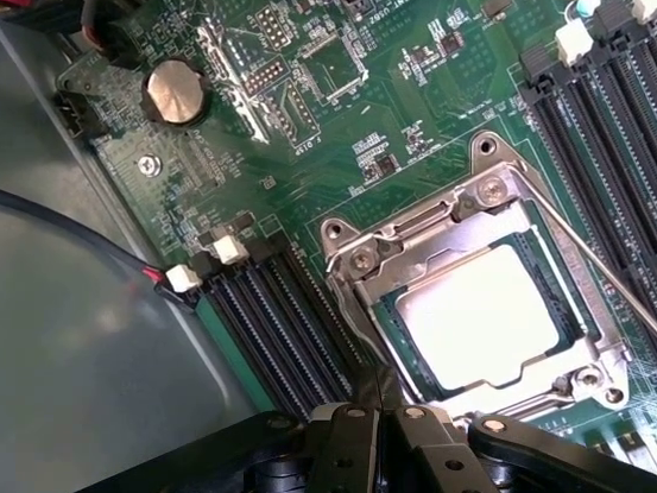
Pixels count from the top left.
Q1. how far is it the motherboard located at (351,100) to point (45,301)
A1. 0.108 m

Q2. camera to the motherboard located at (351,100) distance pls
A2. 0.152 m

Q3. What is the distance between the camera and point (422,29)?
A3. 0.144 m

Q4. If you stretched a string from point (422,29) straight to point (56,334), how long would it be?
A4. 0.137 m

